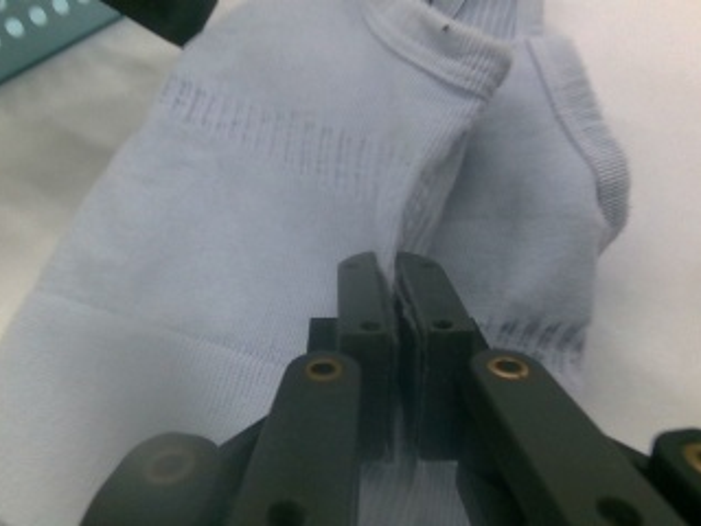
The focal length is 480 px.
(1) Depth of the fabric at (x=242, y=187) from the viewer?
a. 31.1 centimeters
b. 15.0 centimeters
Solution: b.
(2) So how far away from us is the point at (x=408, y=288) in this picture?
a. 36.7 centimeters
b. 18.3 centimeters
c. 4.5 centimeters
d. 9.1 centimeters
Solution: d.
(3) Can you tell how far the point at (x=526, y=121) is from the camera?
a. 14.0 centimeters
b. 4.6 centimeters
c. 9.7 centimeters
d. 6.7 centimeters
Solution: a.
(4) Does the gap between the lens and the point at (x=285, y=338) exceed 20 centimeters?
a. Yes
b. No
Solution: b.
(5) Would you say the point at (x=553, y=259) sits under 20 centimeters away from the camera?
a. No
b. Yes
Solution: b.
